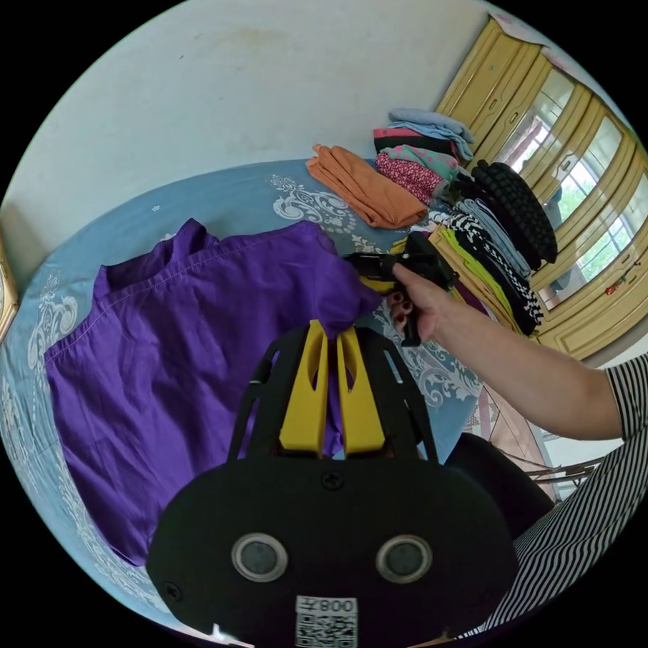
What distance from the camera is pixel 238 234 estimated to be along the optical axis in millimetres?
492

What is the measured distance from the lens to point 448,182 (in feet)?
2.695

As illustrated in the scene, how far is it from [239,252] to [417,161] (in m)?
1.139

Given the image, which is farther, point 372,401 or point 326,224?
point 326,224

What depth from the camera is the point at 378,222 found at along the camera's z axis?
2.097 ft

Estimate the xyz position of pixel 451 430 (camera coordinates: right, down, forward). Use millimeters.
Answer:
(292, 243, 364)

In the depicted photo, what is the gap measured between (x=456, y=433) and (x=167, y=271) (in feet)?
2.479

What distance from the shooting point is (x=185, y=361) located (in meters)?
0.297

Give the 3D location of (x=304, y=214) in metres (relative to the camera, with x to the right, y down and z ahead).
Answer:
(-0.067, -0.361, 0.606)

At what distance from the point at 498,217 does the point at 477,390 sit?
2.475 feet

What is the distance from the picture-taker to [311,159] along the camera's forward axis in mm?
768

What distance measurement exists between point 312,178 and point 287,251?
0.542 meters

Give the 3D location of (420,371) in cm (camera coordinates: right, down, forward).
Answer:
(22.1, 10.9, 42.1)

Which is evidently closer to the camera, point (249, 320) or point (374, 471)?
point (374, 471)

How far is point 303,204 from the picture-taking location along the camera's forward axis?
0.635m

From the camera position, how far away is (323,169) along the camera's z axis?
2.370 feet

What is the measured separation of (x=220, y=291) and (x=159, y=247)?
0.783 feet

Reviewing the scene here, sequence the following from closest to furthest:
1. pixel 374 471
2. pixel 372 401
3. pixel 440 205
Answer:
1. pixel 374 471
2. pixel 372 401
3. pixel 440 205

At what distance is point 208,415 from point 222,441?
0.150 ft

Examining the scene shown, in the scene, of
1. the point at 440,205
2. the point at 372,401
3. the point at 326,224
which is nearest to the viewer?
the point at 372,401

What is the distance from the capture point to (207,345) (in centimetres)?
31.8

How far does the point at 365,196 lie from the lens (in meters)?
0.675

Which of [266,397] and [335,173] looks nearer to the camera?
[266,397]
